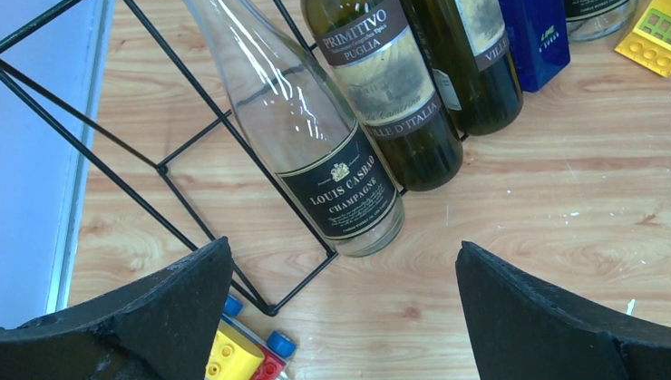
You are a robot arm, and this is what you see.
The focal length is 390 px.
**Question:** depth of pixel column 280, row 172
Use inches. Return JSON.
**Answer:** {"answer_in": 11.7}

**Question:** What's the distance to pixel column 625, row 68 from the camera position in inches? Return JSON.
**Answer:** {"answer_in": 17.2}

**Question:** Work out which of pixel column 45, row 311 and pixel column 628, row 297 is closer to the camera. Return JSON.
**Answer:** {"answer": "pixel column 628, row 297"}

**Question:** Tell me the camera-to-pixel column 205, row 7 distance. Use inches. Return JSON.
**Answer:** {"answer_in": 9.9}

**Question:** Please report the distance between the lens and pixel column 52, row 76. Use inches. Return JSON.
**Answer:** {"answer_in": 18.4}

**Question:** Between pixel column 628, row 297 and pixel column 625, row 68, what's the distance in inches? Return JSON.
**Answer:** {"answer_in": 10.1}

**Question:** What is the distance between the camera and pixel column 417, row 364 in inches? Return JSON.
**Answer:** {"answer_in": 14.3}

